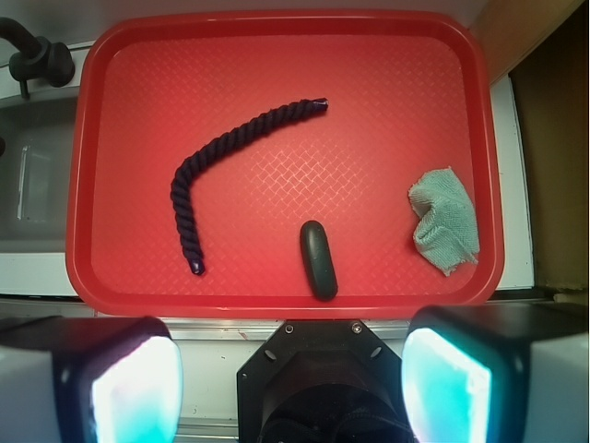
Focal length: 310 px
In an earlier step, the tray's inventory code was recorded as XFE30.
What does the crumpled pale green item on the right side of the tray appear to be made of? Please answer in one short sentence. It appears to be made of woven fabric.
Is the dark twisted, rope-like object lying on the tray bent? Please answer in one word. Yes
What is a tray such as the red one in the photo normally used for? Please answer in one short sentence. It is normally used for holding or carrying items, such as food and dishes.
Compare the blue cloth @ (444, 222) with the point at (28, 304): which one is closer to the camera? the blue cloth @ (444, 222)
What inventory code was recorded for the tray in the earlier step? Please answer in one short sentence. The inventory code recorded for the tray was XFE30.
